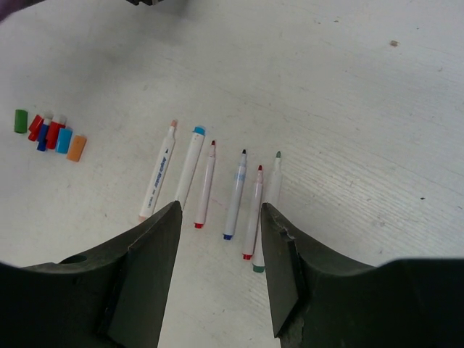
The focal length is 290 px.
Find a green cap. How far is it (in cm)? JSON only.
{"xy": [19, 114], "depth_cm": 37.0}
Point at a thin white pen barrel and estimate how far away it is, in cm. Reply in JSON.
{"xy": [200, 217], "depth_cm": 28.0}
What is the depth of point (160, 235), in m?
0.109
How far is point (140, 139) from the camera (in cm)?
31.8
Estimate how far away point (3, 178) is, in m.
0.378
